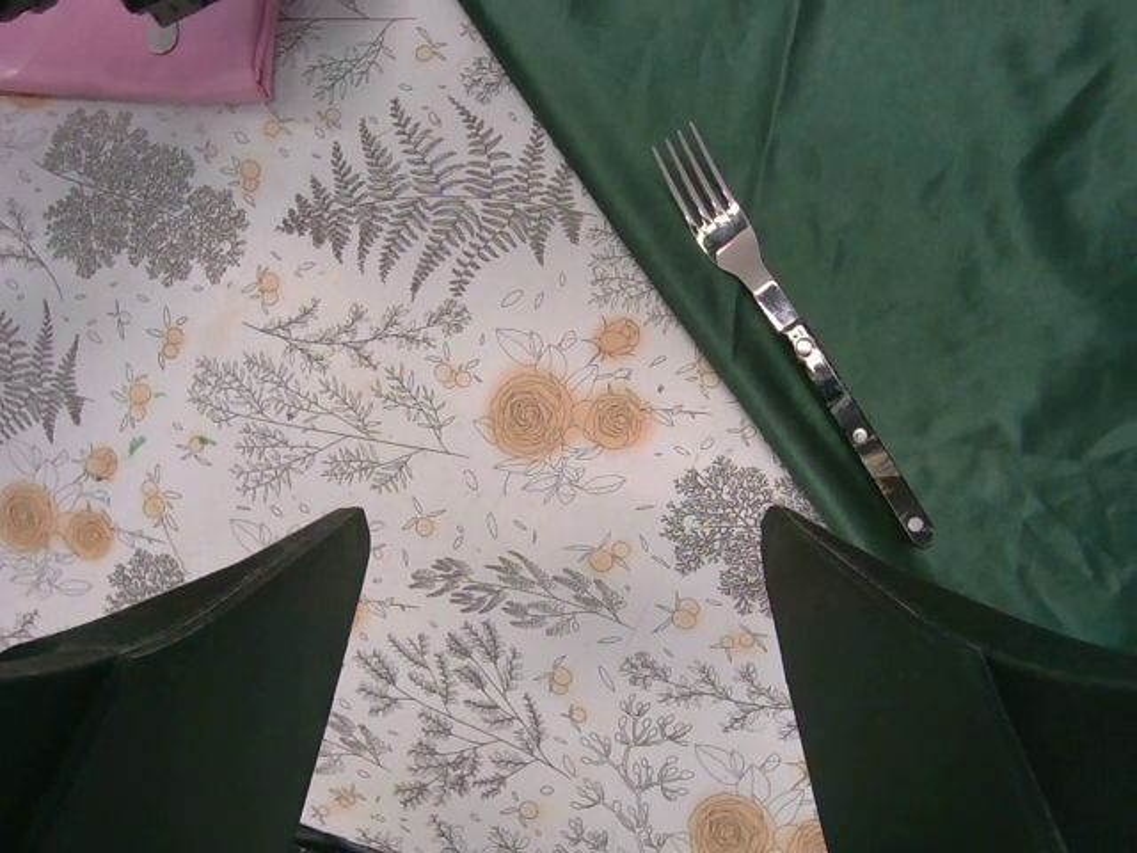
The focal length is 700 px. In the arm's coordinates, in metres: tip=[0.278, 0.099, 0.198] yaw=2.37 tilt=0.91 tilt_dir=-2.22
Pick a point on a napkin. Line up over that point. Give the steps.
Napkin: pixel (84, 48)
Where the gripper would land: (628, 484)
Gap right in the image ≈ -0.287 m
Gap up in the image ≈ 0.230 m
Image right, in the arm's axes = (cos(yaw), sin(yaw)) = (cos(2.37), sin(2.37)) = (-0.717, 0.697)
Image up, in the arm's axes = (-sin(yaw), cos(yaw)) = (-0.697, -0.717)
Move = gap right · image right + gap up · image up = -0.287 · (-0.717, 0.697) + 0.230 · (-0.697, -0.717) = (0.045, -0.365) m
Goal = tip + move = (0.278, 0.099) + (0.045, -0.365) = (0.323, -0.266) m
Length of the move = √(0.045² + (-0.365)²) = 0.368 m
Lined up before moving (within 0.02 m)? 0.368 ≥ 0.02, so no
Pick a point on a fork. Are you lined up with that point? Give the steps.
Fork: pixel (720, 226)
Where the gripper would land: (628, 484)
Gap right in the image ≈ 0.043 m
Gap up in the image ≈ 0.119 m
Image right, in the arm's axes = (cos(yaw), sin(yaw)) = (cos(2.37), sin(2.37)) = (-0.717, 0.697)
Image up, in the arm's axes = (-sin(yaw), cos(yaw)) = (-0.697, -0.717)
Move = gap right · image right + gap up · image up = 0.043 · (-0.717, 0.697) + 0.119 · (-0.697, -0.717) = (-0.114, -0.055) m
Goal = tip + move = (0.278, 0.099) + (-0.114, -0.055) = (0.164, 0.044) m
Length of the move = √((-0.114)² + (-0.055)²) = 0.127 m
Lined up (within 0.02 m)? 0.127 ≥ 0.02, so no
